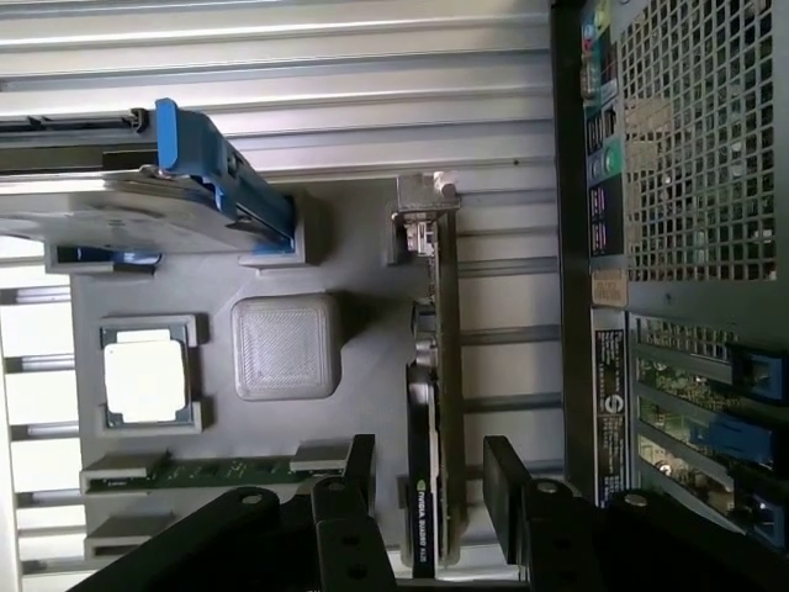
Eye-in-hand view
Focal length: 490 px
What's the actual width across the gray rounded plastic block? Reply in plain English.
The gray rounded plastic block is roughly 2.9 cm across.
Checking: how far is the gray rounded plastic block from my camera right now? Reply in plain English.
The estimated depth of the gray rounded plastic block from the camera is 13.2 cm.
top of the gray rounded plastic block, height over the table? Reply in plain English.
Measured up from the table, the highest point of the gray rounded plastic block is at 14.2 cm.
